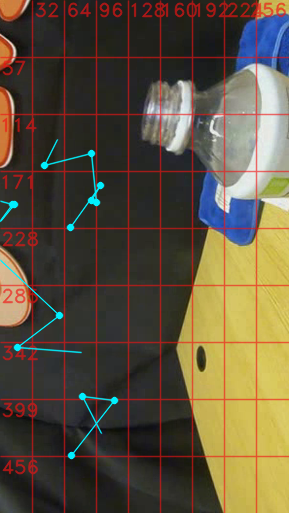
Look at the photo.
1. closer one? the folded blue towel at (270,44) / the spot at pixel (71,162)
The folded blue towel at (270,44).
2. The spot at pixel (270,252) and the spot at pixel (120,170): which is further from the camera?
The spot at pixel (120,170).
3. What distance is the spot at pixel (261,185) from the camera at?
97mm.
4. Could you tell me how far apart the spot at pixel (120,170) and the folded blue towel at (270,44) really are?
278mm.
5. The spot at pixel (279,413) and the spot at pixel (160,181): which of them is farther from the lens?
The spot at pixel (160,181).
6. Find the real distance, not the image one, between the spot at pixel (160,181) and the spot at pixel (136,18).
233mm.
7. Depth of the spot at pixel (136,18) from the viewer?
296mm.
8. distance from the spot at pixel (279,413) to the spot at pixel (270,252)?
199mm.
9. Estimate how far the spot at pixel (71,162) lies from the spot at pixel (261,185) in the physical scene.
363mm.
